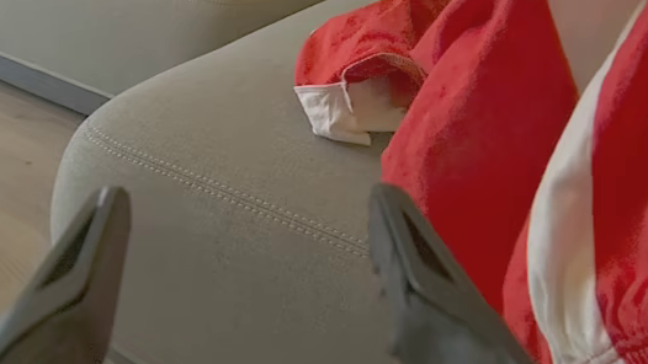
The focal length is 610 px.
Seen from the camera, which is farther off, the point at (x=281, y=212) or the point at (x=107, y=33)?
the point at (x=107, y=33)
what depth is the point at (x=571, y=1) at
21.0 cm
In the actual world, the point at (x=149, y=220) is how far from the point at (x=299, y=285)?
14.3 cm
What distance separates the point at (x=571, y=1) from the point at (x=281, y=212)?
29.0 cm
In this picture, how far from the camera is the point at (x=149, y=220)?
50.1 cm
